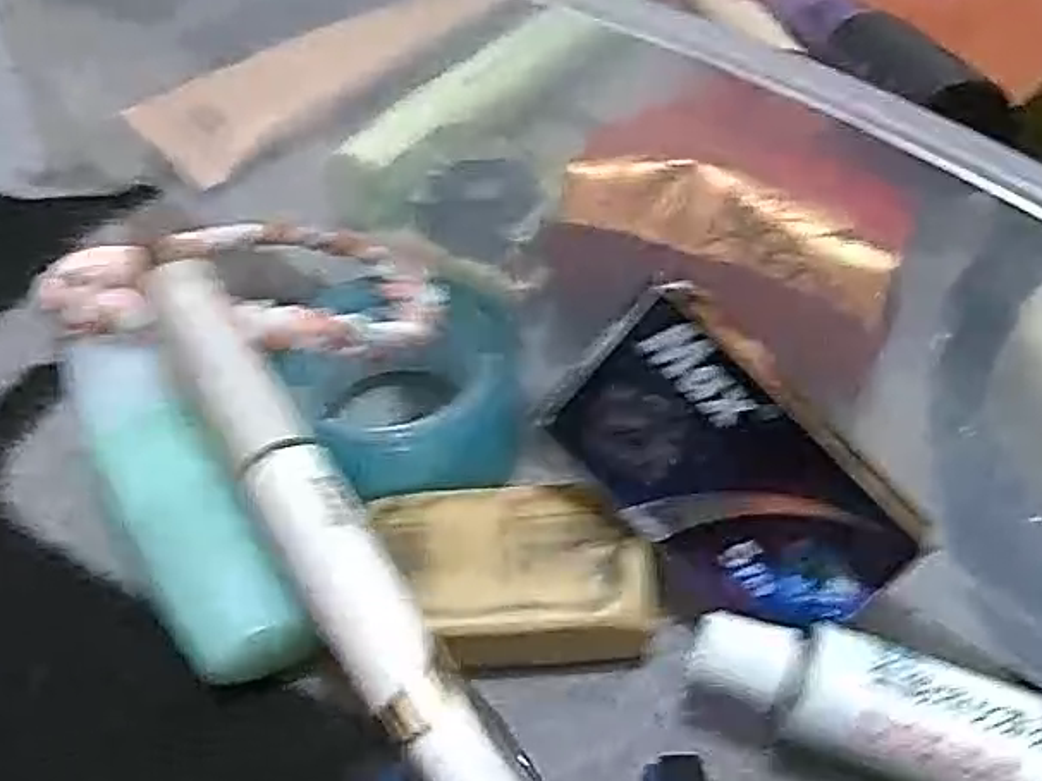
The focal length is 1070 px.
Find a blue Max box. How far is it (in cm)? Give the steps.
Pixel: (733, 448)
Edge pixels: (592, 354), (852, 614)
Size in pixels = sqrt((852 - 592)^2 + (614 - 354)^2) = 368 px
Actual size ≈ 4.7 cm
Depth = focal length * actual size / size in pixels = 1070 * 4.7 / 368 = 13.7 cm
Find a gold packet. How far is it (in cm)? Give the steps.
Pixel: (527, 559)
Edge pixels: (508, 487), (528, 670)
Size in pixels = sqrt((528 - 508)^2 + (670 - 487)^2) = 184 px
Actual size ≈ 2.5 cm
Depth = focal length * actual size / size in pixels = 1070 * 2.5 / 184 = 14.5 cm
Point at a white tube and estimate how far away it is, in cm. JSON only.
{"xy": [982, 749], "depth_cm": 11.9}
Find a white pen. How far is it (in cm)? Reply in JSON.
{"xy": [363, 594], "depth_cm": 12.5}
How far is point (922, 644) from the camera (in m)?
0.142
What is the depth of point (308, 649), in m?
0.136
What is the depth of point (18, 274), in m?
0.194
